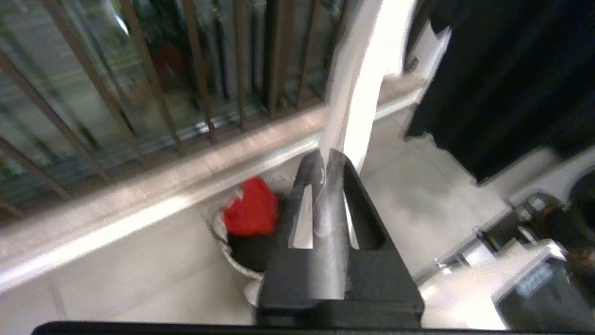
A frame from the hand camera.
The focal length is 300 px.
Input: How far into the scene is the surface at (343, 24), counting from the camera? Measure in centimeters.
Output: around 104.3 cm
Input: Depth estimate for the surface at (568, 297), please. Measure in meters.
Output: around 0.248 m
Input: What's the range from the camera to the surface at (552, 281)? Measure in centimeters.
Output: around 25.2 cm
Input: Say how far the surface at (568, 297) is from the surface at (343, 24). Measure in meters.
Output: around 1.004 m
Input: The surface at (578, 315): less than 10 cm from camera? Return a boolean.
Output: false
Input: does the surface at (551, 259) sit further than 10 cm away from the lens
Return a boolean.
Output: true
